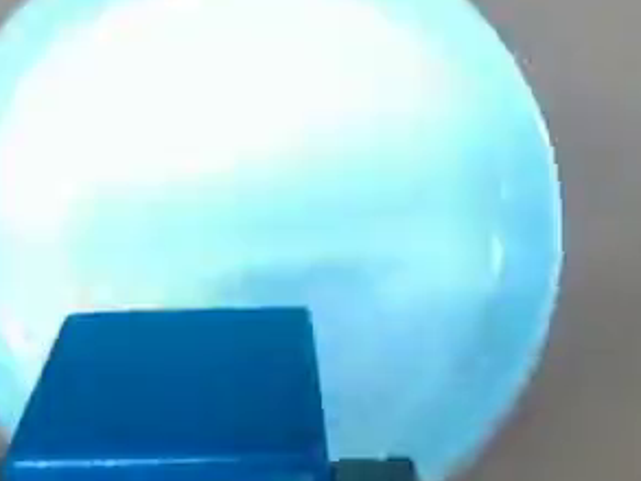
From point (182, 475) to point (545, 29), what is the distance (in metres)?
0.208

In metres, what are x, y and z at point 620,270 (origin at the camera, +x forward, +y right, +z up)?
(0.286, 0.097, -0.010)

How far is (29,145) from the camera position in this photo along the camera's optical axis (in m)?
0.252

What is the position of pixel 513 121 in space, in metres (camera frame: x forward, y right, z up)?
(0.267, 0.059, 0.037)

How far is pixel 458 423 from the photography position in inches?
10.56

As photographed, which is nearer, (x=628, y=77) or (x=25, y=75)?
(x=25, y=75)

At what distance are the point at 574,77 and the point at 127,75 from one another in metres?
0.142

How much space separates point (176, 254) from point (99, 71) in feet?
0.201

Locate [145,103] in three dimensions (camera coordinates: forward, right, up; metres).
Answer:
(0.257, -0.054, 0.042)

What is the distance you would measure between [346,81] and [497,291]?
8.1cm

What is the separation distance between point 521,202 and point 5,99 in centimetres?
16.2

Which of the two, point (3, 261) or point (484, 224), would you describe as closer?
point (3, 261)

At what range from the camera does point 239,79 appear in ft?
0.856

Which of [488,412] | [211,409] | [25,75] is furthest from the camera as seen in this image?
[488,412]

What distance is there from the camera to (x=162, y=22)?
0.256 metres

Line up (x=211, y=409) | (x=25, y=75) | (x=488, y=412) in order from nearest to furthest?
(x=211, y=409) → (x=25, y=75) → (x=488, y=412)

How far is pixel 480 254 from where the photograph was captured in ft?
0.899

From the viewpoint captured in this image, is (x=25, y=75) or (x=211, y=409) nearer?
(x=211, y=409)

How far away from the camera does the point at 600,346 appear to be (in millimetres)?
287

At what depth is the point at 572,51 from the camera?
279mm

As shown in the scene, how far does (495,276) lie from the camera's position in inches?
10.75

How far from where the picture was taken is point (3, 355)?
24.9 centimetres

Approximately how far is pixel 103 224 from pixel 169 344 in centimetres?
11.7
